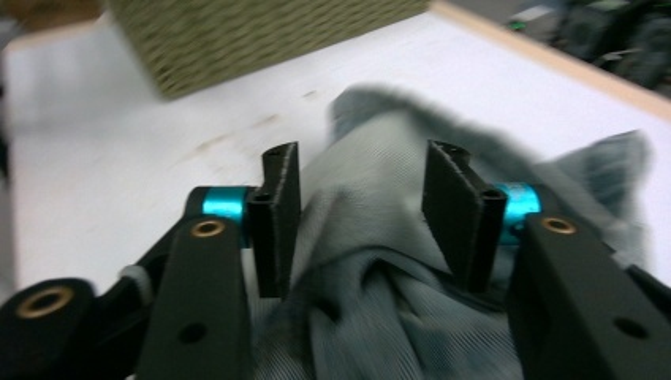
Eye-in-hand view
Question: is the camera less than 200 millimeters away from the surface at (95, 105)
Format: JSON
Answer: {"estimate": false}

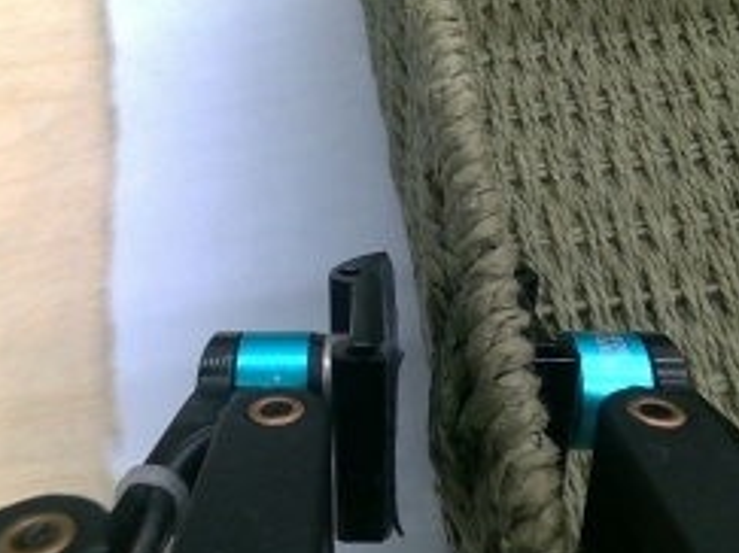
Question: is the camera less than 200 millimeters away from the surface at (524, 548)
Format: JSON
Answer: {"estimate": true}

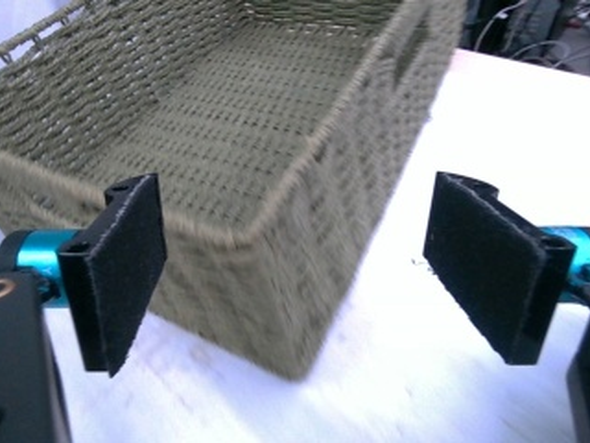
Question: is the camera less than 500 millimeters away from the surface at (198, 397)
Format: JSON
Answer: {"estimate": true}

